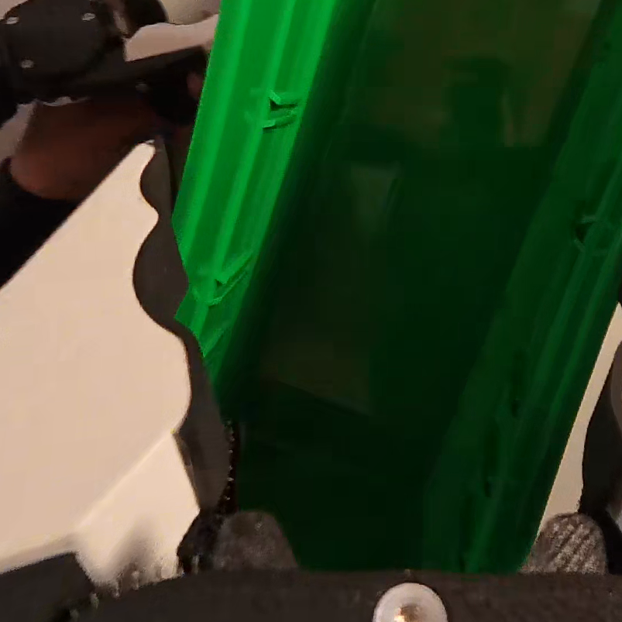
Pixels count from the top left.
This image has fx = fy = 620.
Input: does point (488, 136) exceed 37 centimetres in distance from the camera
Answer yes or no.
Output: no
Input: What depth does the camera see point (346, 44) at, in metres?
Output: roughly 0.193 metres
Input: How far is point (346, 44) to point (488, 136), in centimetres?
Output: roughly 5.9 centimetres
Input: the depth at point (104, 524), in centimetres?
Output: roughly 7.0 centimetres
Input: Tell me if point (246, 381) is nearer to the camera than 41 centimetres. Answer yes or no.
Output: yes
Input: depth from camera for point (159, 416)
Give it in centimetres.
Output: roughly 7.8 centimetres
